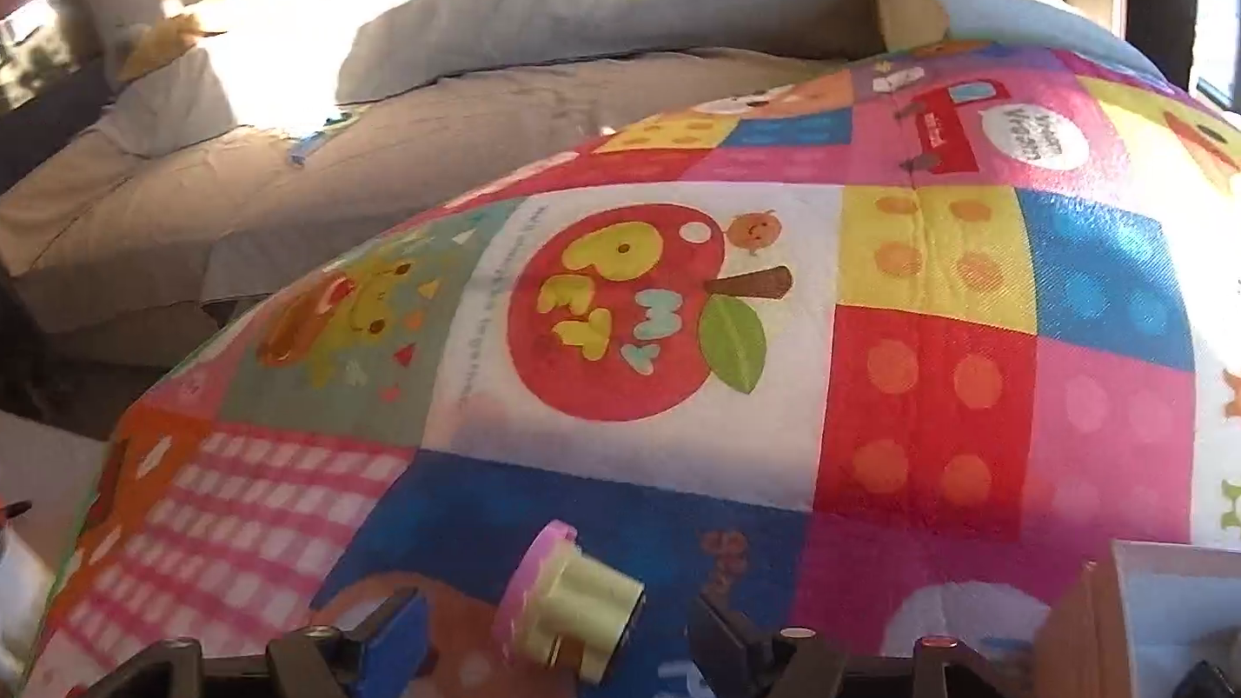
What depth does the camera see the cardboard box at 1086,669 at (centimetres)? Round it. 14 cm
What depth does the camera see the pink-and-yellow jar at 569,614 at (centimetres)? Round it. 21 cm
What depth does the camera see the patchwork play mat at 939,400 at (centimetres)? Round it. 24 cm
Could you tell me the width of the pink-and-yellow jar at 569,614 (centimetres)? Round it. 4 cm
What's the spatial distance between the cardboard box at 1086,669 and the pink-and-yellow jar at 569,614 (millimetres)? 173 mm
